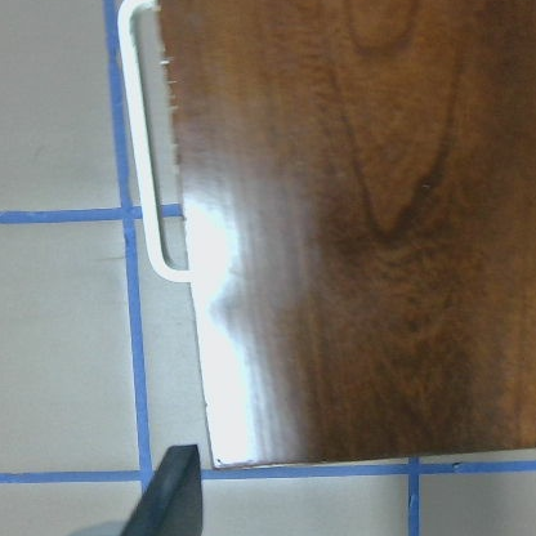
do i go right to grab the white handle? True or false?
false

Should the gripper go up or down in the onboard camera view so it's aimed squarely at the white handle?
up

How far must the end effector move forward until its tips are level with the white handle?
approximately 22.1 cm

